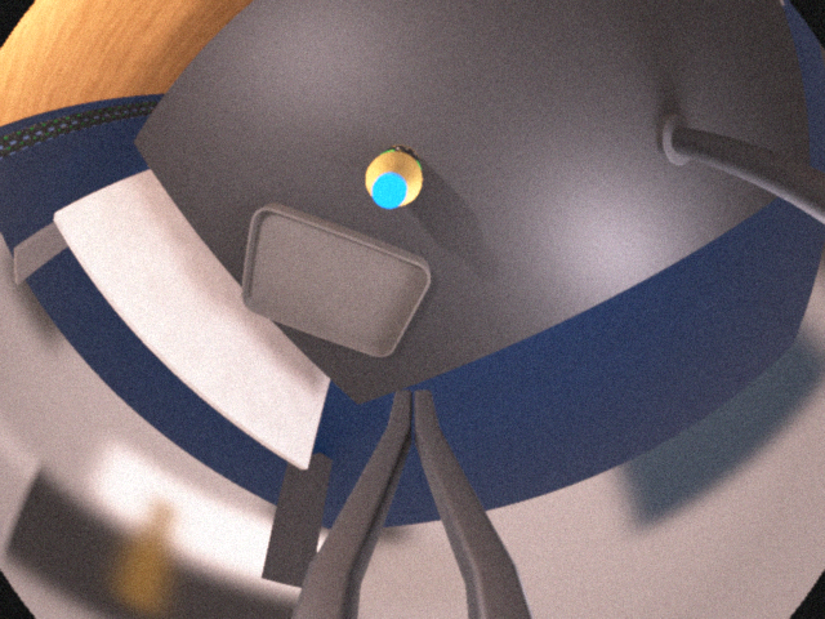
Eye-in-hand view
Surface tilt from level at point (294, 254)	0°
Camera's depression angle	55°
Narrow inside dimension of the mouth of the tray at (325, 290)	20.1 centimetres
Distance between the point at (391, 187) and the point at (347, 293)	29.5 centimetres
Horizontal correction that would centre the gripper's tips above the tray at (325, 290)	20.5 centimetres
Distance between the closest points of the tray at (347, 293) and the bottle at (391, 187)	9.3 centimetres
